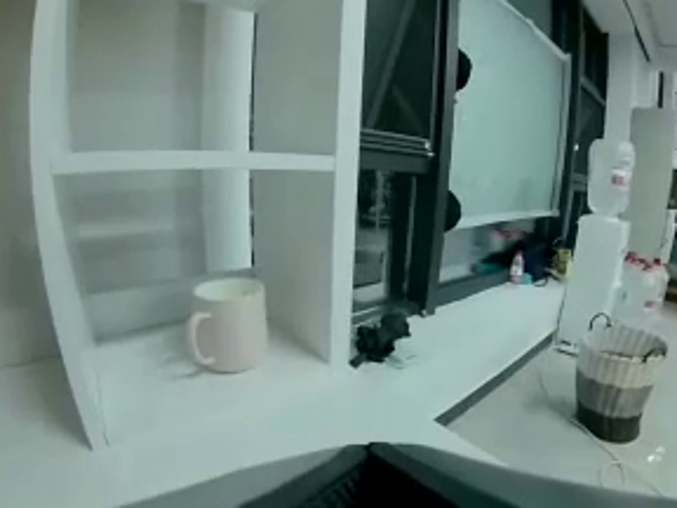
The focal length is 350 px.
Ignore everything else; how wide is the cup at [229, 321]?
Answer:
87 mm
